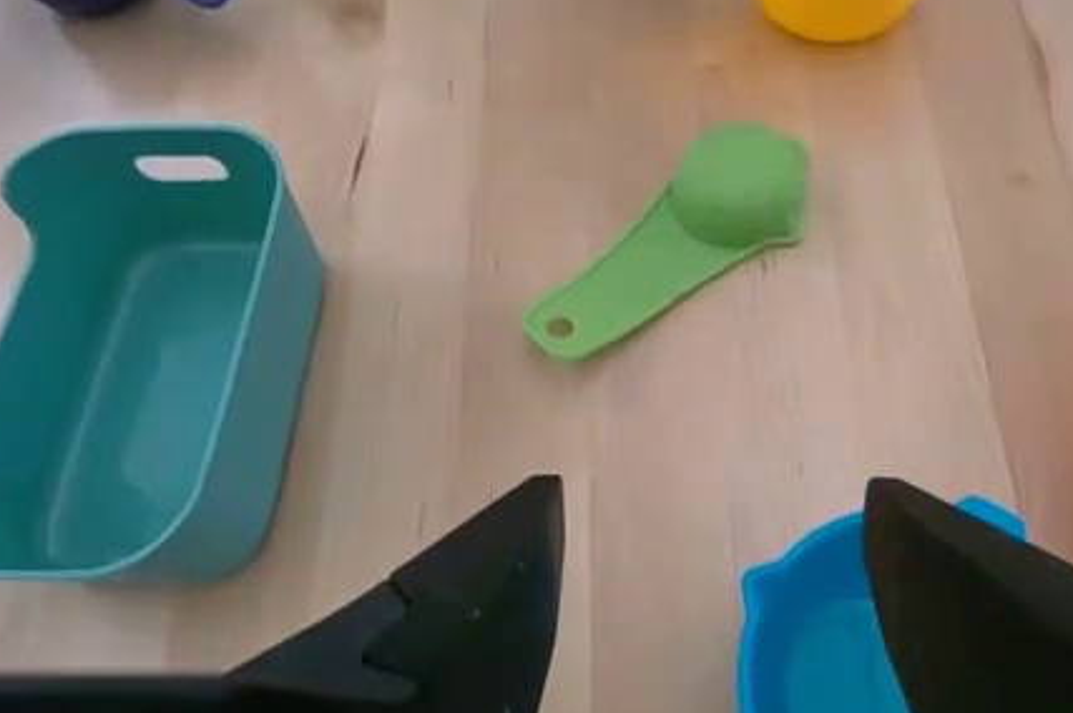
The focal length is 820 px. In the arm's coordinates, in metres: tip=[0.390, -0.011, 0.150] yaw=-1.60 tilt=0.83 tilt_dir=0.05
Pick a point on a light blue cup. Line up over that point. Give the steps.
Light blue cup: at (848, 691)
Going straight down, the gripper lands at: (719, 681)
Offset right in the picture ≈ 0.036 m
Offset up in the picture ≈ -0.005 m
Picture right, in the arm's axes = (cos(yaw), sin(yaw)) = (cos(-1.60), sin(-1.60)) = (-0.029, -1.000)
Picture up, in the arm's axes = (-sin(yaw), cos(yaw)) = (1.000, -0.029)
Move = offset right × picture right + offset up × picture up = 0.036 × (-0.029, -1.000) + (-0.005) × (1.000, -0.029) = (-0.006, -0.036) m
New position = tip + move = (0.390, -0.011) + (-0.006, -0.036) = (0.384, -0.047) m
Length of the move = √((-0.006)² + (-0.036)²) = 0.036 m
Lined up already (within 0.02 m)? 0.036 ≥ 0.02, so no
